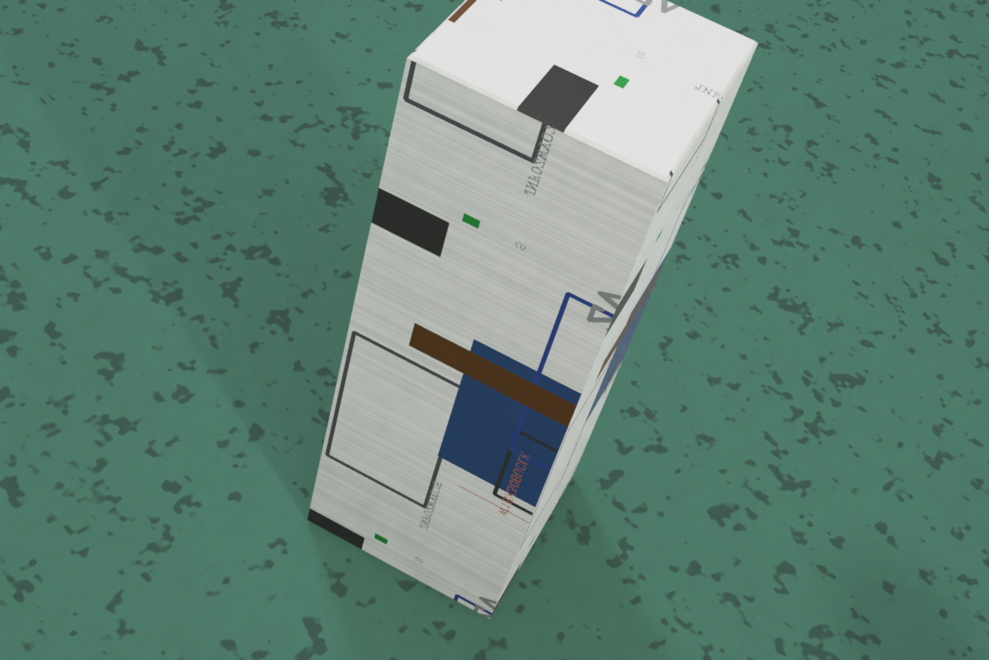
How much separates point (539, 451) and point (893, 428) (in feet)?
0.704

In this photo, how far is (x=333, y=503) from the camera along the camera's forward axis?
45.2 centimetres

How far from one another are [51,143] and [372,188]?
0.128 meters

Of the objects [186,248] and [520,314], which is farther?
[186,248]

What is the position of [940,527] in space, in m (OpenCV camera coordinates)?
(0.165, 0.073, 0.525)

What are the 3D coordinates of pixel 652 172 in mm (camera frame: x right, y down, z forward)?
(36, -36, 322)

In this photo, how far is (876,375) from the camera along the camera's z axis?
1.882ft

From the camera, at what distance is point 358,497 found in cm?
44.5

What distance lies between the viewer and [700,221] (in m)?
0.616

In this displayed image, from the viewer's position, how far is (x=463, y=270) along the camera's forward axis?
36.6 cm

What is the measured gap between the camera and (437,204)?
356 mm

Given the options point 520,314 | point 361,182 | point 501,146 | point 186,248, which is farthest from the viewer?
point 361,182

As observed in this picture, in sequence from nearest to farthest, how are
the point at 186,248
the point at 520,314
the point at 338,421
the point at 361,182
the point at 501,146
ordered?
the point at 501,146 < the point at 520,314 < the point at 338,421 < the point at 186,248 < the point at 361,182

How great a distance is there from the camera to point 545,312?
362 mm

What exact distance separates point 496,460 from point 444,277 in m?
0.064

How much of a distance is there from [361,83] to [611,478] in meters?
0.228

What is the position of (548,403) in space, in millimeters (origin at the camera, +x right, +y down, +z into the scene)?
(15, 20, 382)

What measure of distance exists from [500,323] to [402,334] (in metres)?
0.033

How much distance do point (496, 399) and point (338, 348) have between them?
0.466ft

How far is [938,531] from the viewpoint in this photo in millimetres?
523

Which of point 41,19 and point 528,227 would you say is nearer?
point 528,227

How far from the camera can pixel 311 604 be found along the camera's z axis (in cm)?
44.4

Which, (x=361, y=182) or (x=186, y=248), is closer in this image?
(x=186, y=248)
